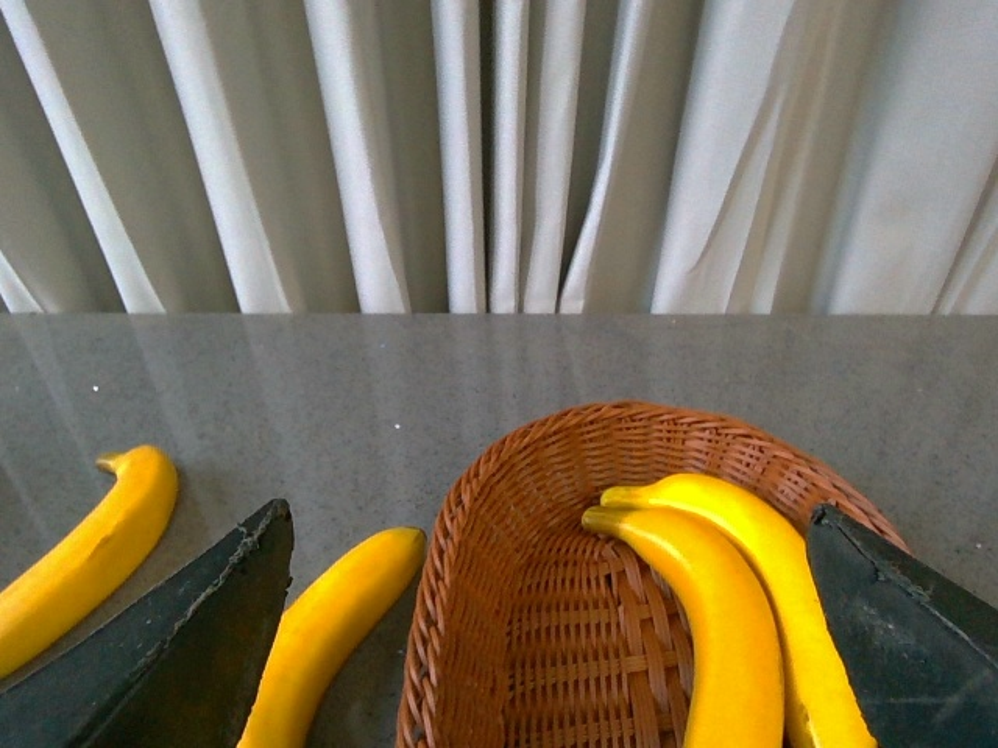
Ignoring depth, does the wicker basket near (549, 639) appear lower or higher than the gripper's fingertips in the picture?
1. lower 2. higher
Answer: 1
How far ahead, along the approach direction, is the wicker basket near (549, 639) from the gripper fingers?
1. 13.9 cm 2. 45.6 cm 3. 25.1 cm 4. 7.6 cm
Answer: 1
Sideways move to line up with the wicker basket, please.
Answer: 1.8 cm right.
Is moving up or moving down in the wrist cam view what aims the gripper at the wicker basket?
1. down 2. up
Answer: 1
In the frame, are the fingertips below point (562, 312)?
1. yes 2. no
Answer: 1
